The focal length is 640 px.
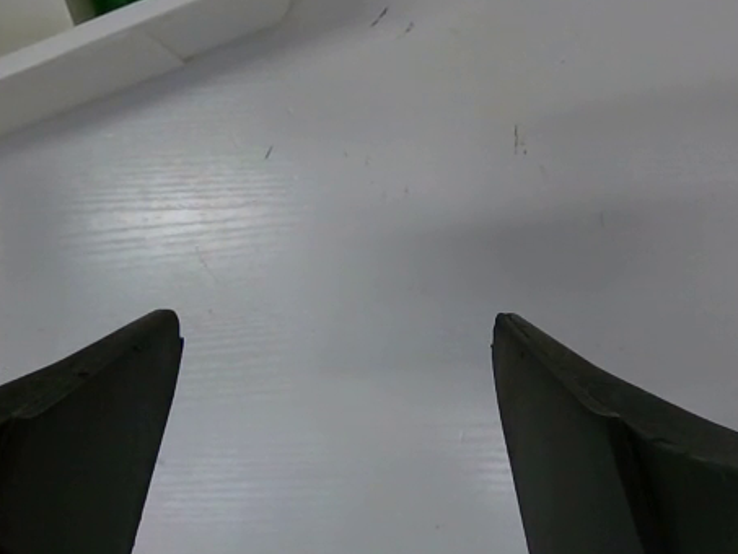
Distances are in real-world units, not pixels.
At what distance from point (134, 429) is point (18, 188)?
22.6 cm

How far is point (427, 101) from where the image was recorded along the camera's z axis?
0.294 metres

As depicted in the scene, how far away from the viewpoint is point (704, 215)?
30.3 centimetres

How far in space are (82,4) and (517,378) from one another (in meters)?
0.216

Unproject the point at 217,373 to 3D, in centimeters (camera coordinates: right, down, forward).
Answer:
(-7.3, 4.7, 31.1)

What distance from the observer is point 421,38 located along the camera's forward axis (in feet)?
0.953

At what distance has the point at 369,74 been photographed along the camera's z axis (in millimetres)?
292

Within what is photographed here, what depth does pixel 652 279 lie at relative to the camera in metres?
0.307

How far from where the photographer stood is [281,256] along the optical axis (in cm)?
30.3

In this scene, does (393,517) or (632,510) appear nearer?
(632,510)

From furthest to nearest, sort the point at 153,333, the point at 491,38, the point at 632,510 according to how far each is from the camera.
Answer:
the point at 491,38 > the point at 153,333 > the point at 632,510

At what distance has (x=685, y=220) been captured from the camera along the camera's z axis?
0.303m

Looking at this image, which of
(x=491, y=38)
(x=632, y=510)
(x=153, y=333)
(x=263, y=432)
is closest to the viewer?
(x=632, y=510)

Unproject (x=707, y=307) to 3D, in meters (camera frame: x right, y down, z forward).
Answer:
(0.163, 0.014, 0.309)

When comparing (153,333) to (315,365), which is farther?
(315,365)

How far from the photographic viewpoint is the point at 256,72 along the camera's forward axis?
29.1 cm

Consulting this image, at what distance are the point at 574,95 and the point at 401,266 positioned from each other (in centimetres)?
11.3

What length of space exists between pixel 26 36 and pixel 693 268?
1.083ft

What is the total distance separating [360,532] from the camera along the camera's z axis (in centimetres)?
32.2

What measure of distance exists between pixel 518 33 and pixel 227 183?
0.152 meters

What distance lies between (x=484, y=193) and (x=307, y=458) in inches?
6.08

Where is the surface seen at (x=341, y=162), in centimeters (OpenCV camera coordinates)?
(-1.3, -5.4, 29.8)
